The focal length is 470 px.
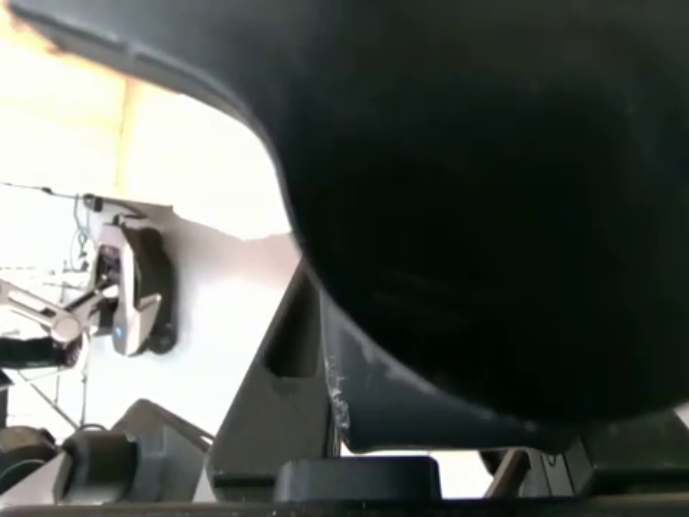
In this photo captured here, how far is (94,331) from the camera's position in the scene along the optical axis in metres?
2.039

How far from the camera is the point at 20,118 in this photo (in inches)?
35.88

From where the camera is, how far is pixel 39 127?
0.932 m

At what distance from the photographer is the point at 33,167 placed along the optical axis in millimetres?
938

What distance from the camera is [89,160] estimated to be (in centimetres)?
99.8

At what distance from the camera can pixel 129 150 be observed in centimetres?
104.6

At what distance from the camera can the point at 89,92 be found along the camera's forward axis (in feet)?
3.205

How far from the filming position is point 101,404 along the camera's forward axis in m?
2.414

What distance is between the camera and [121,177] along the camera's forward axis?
3.429 feet

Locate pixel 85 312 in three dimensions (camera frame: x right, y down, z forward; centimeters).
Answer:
(-103.4, 21.6, 194.8)

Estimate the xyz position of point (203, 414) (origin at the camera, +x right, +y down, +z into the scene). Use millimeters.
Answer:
(-537, 596, 1833)
